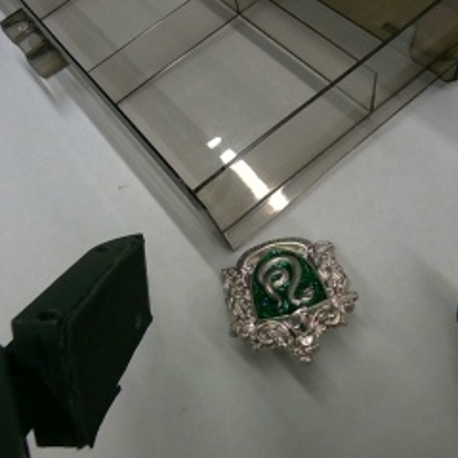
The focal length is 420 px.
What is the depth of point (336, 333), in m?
0.112
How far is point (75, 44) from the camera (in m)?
0.177
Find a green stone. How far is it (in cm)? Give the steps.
Location: (281, 296)
Endpoints: (253, 291), (316, 270)
Apparent span = sqrt((316 - 253)^2 + (291 - 270)^2) = 66 px
Real span: about 1.8 cm
Distance = focal length * real span / apparent span = 420 * 1.8 / 66 = 11.5 cm
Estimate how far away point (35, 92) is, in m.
0.168
